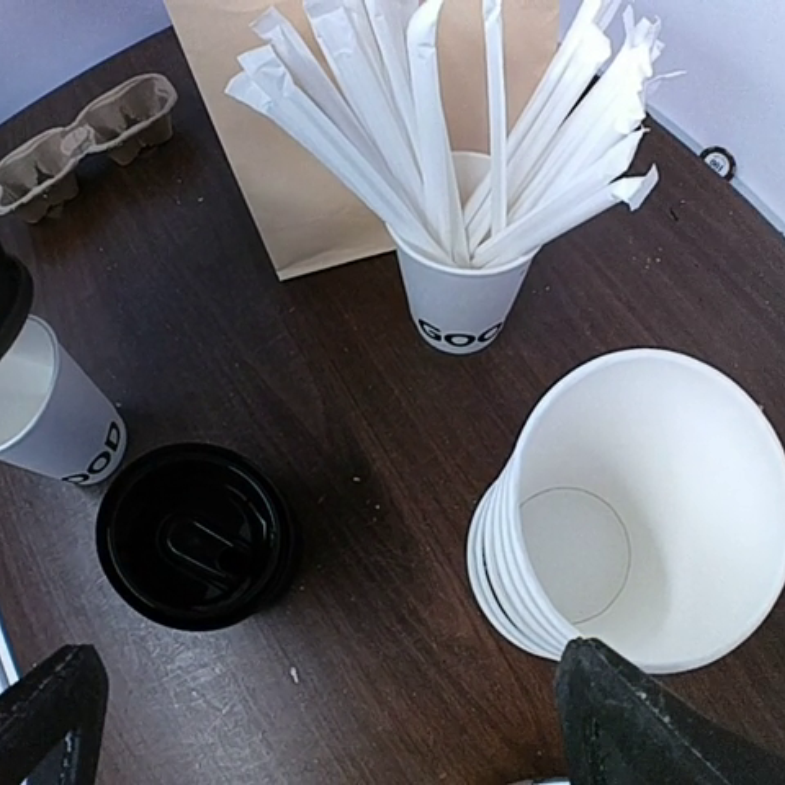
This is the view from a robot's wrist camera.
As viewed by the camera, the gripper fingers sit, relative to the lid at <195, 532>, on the right.
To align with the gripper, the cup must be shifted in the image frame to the right.
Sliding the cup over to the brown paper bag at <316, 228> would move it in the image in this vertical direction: up.
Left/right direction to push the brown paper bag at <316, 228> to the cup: left.
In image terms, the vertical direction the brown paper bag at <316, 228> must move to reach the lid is down.
